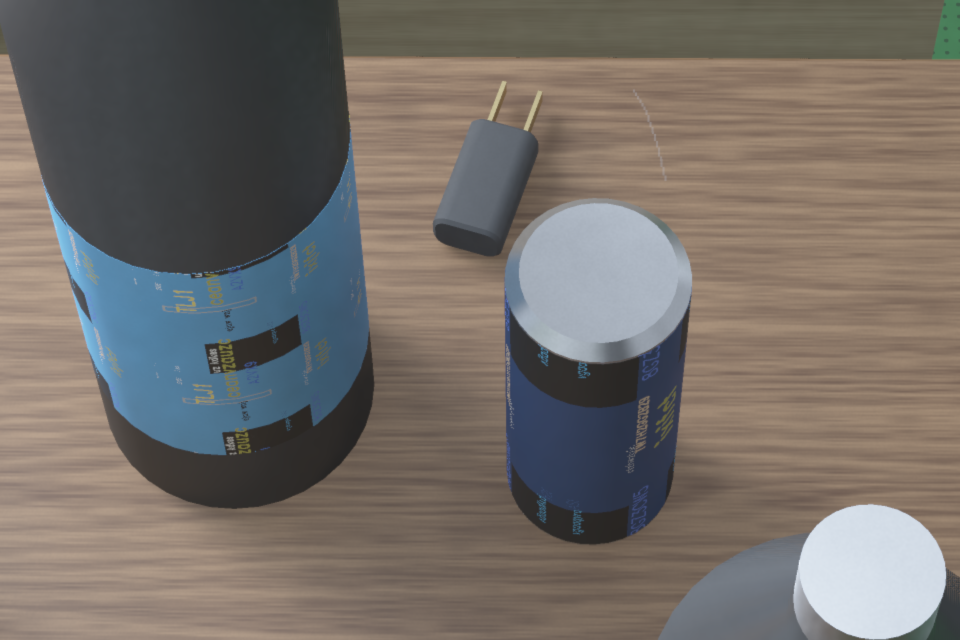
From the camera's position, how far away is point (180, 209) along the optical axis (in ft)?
2.67

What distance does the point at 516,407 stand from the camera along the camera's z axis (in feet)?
3.00

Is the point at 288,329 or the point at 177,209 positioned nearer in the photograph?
the point at 177,209

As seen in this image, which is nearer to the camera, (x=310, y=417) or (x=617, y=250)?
(x=617, y=250)

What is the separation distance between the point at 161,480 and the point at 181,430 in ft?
0.16

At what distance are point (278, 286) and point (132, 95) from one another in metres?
0.11

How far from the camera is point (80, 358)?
1.01 metres

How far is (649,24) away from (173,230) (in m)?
0.70

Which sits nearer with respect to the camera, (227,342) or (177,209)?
(177,209)

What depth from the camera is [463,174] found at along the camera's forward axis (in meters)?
1.02

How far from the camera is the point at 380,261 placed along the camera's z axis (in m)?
1.02

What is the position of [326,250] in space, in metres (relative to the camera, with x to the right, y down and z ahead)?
(-0.043, -0.020, 0.872)

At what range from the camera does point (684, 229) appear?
1.03 metres

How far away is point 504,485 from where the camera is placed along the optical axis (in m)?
0.98

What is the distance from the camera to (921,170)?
103.6cm

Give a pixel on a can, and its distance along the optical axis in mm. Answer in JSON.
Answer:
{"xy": [594, 368], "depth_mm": 861}

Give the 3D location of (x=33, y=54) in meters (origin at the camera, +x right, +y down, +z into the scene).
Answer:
(-0.113, -0.067, 0.780)

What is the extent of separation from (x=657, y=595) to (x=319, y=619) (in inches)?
4.18
